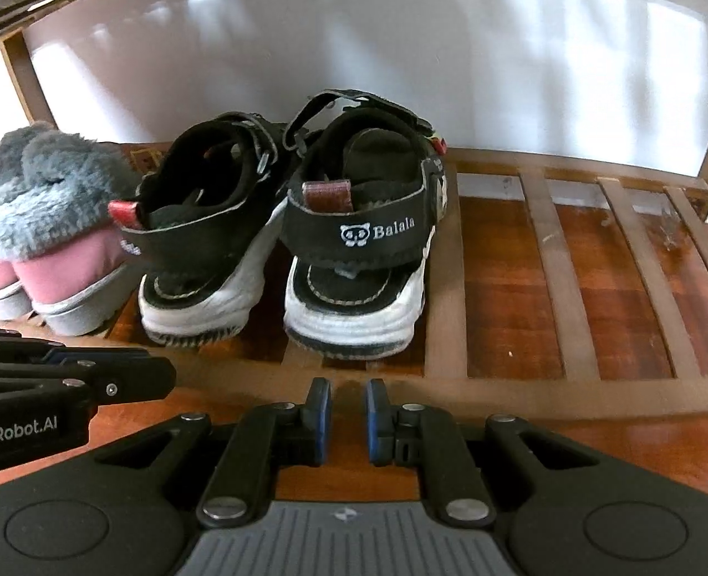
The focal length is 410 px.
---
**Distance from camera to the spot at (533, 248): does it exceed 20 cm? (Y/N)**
Y.

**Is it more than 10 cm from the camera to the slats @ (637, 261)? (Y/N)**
Y.

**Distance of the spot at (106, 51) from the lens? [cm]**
28.0

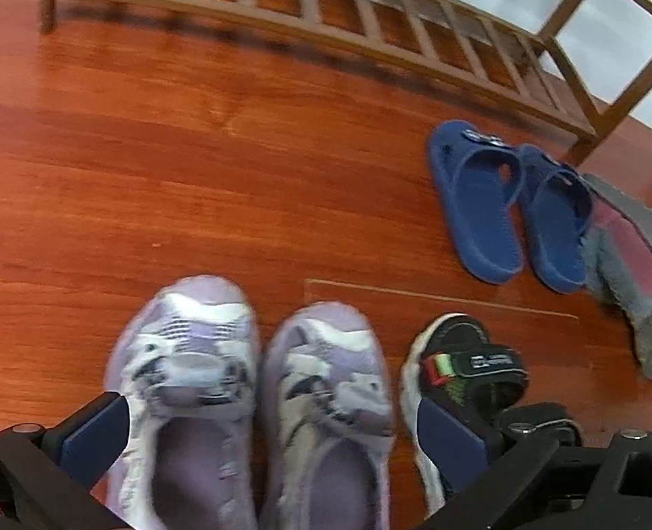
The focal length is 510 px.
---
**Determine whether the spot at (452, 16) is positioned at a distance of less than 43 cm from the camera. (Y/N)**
N.

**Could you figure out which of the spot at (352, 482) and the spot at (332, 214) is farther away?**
spot at (332, 214)

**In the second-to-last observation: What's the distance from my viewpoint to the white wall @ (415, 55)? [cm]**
26.9

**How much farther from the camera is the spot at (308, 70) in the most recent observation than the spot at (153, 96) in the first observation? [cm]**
20.2

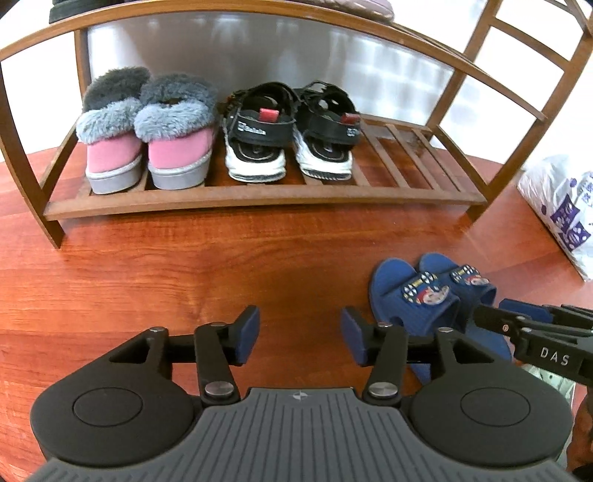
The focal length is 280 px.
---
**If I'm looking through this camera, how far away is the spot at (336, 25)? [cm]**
15.7

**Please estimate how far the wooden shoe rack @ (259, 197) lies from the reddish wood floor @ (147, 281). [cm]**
15.2

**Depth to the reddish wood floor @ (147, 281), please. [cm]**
26.0

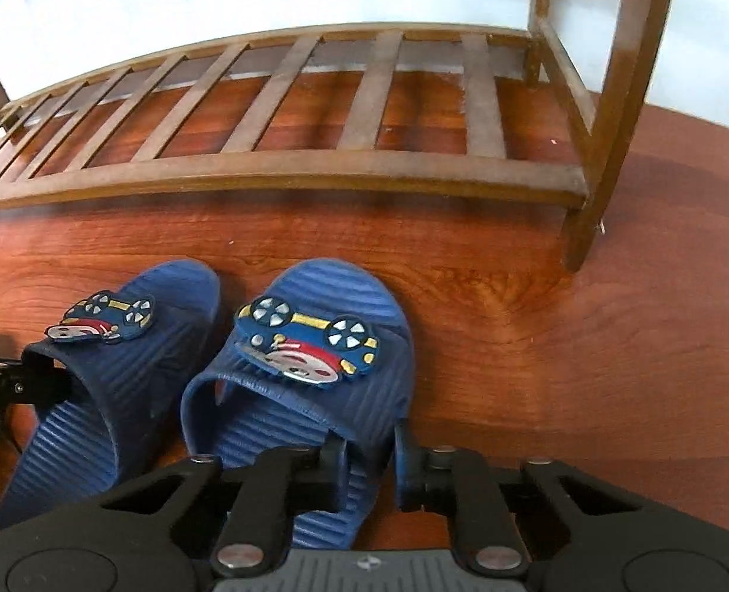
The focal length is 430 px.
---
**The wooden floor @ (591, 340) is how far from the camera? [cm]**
20.4

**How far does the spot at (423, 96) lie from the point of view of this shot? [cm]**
35.1

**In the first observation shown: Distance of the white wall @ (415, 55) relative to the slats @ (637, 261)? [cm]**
21.3

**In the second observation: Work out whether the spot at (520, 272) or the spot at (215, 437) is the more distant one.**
spot at (520, 272)

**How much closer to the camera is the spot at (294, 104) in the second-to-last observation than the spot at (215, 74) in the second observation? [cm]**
15.9

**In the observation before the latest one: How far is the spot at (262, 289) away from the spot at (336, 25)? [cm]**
25.6

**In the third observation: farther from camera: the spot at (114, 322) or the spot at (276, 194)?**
spot at (276, 194)

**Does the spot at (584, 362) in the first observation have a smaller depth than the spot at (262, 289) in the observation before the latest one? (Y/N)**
Y.

